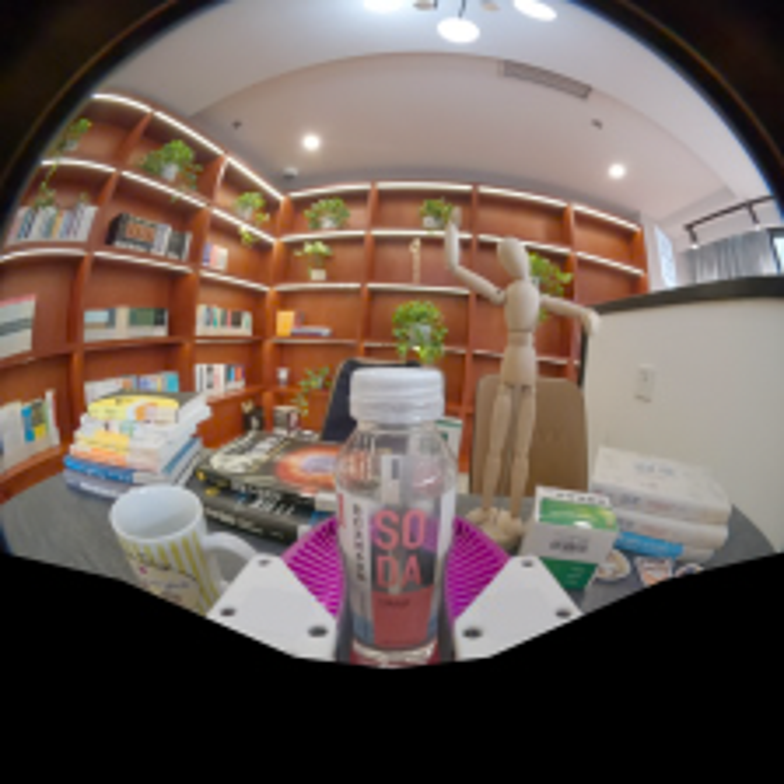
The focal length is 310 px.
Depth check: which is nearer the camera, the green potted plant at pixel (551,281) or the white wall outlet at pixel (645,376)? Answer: Depth-wise, of the green potted plant at pixel (551,281) and the white wall outlet at pixel (645,376), the nearer is the white wall outlet.
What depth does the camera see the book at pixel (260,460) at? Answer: The depth of the book at pixel (260,460) is 37.0 cm.
